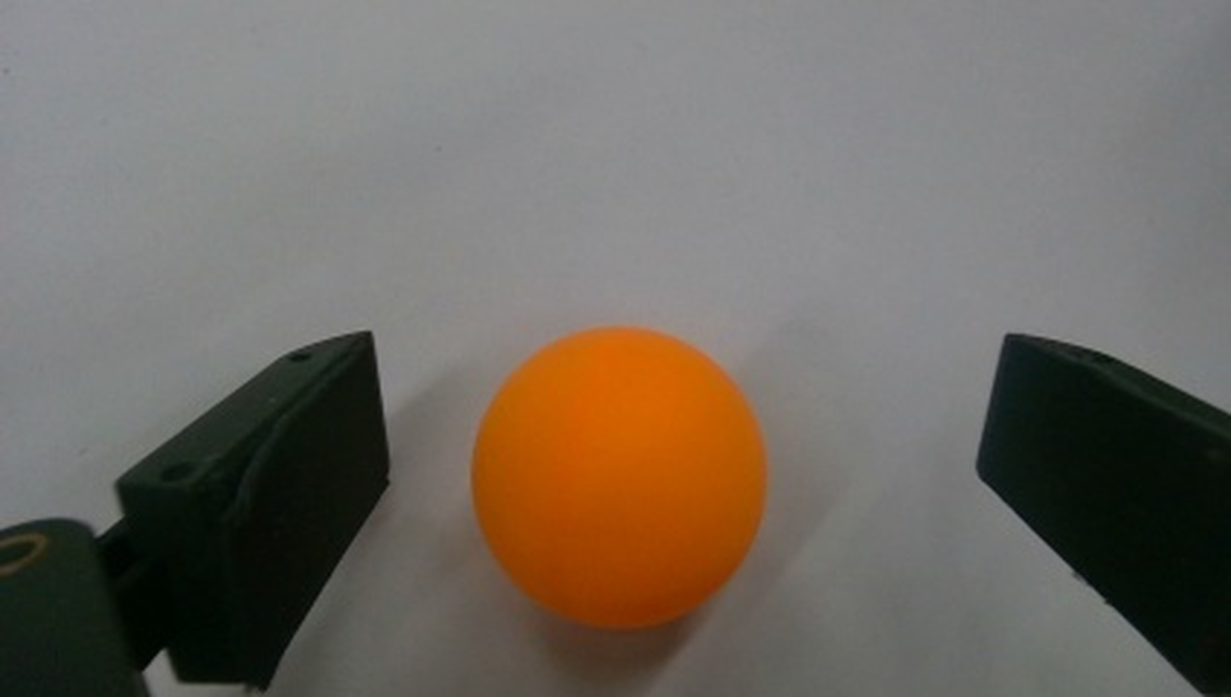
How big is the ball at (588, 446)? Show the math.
Actual span ≈ 3.9 cm
Endpoints: (513, 371), (725, 583)
Span in the image = sqrt((725 - 513)^2 + (583 - 371)^2) = 300 px
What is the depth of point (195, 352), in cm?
10.7
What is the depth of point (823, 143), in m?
0.156
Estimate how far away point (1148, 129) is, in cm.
18.1
